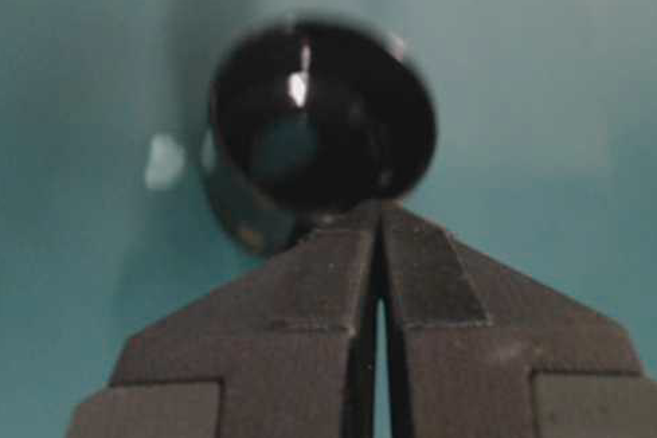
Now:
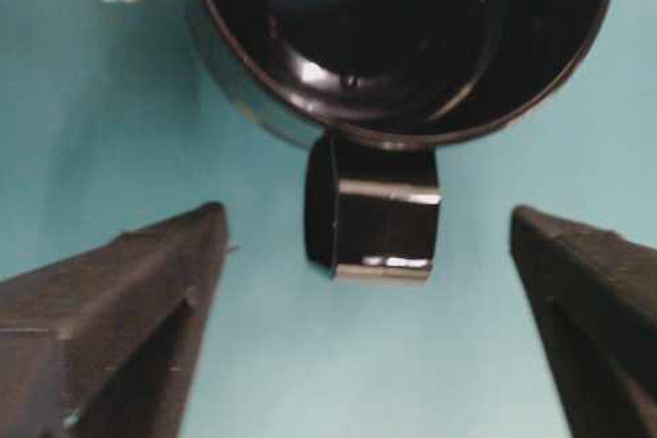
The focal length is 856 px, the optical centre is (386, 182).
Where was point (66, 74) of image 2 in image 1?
[124, 228]
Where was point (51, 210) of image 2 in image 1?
[116, 312]
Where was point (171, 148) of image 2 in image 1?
[191, 269]
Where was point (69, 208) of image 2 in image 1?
[127, 310]
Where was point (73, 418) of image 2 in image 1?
on the gripper
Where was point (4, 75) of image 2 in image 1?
[86, 230]
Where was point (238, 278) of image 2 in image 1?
hidden
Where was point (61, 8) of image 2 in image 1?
[121, 189]
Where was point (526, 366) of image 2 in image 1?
hidden
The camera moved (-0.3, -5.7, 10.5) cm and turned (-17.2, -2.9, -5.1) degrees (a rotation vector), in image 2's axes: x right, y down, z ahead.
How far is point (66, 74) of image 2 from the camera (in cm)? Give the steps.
Match in image 1: (124, 228)
Lens distortion: small
Corrected for the turn = (124, 228) rotated by (17.2, 2.9, 5.1) degrees = (172, -54)
Shift in y = -54 − 74 = -128 px
Pixels from centre = -54 − 182 = -236 px
Depth = (focal length × move down − pixels from centre × move ahead) ÷ shift = (856 × (-5.7) − (-236) × 10.5) ÷ (-128) = (-4879.2 − (-2478)) ÷ (-128) = -2401.2 ÷ (-128) = 18.8 cm
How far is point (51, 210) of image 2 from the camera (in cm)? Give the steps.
Match in image 1: (116, 312)
Lens distortion: small
Corrected for the turn = (116, 312) rotated by (17.2, 2.9, 5.1) degrees = (163, 31)
Shift in y = 31 − 210 = -179 px
Pixels from centre = 31 − 182 = -151 px
Depth = (focal length × move down − pixels from centre × move ahead) ÷ shift = (856 × (-5.7) − (-151) × 10.5) ÷ (-179) = (-4879.2 − (-1585.5)) ÷ (-179) = -3293.7 ÷ (-179) = 18.4 cm
